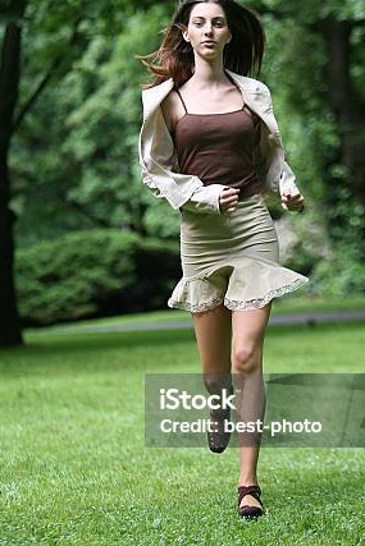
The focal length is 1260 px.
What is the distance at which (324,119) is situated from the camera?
24.3 metres

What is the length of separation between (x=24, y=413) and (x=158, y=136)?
4408 mm

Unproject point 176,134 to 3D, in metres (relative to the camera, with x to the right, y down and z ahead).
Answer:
(-0.03, -0.65, 5.92)

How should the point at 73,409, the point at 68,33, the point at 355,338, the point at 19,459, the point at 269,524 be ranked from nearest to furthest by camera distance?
1. the point at 269,524
2. the point at 19,459
3. the point at 73,409
4. the point at 355,338
5. the point at 68,33

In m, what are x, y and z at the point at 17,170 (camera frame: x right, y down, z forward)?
(-4.10, -2.54, 31.45)

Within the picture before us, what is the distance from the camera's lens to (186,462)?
747cm

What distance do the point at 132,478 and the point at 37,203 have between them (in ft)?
89.5

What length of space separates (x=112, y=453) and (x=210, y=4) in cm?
301

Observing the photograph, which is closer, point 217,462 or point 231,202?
point 231,202

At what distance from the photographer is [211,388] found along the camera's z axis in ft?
20.3

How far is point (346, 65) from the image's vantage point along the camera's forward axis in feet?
69.0

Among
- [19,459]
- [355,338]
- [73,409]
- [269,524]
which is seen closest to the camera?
[269,524]

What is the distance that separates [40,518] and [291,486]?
154cm

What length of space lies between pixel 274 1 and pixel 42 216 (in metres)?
15.6

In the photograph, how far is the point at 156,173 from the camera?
5.78 metres

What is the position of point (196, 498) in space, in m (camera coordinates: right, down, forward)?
(0.07, 1.11, 6.21)

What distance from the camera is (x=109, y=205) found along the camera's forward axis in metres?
36.7

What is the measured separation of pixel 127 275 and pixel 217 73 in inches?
975

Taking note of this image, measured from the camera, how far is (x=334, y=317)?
24.5 meters

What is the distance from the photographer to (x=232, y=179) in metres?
5.87

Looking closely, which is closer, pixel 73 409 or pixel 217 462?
pixel 217 462

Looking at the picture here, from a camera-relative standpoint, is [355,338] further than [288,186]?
Yes

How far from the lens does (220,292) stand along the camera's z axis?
6.03m
